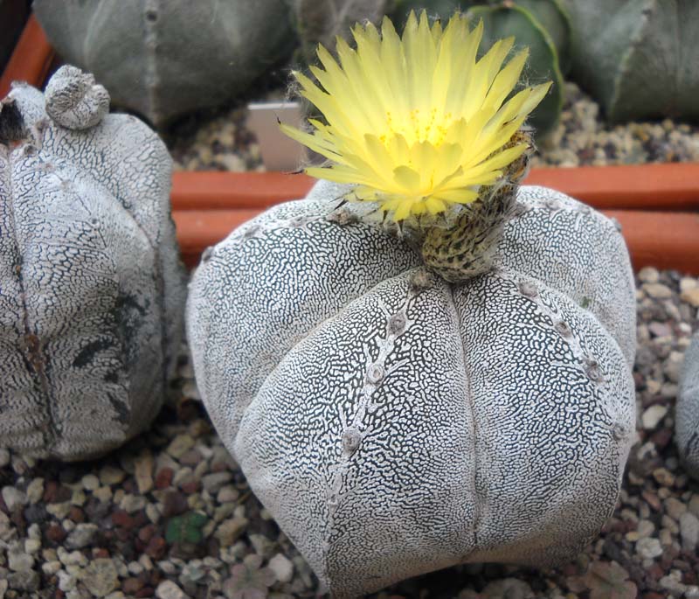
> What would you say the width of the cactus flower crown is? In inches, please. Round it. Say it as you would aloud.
two inches
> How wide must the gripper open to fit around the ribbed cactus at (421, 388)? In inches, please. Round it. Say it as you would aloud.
four inches
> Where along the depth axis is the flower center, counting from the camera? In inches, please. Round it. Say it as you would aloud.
nine inches
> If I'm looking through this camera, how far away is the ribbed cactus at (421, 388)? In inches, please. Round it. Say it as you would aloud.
nine inches
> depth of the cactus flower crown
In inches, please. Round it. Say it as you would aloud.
nine inches
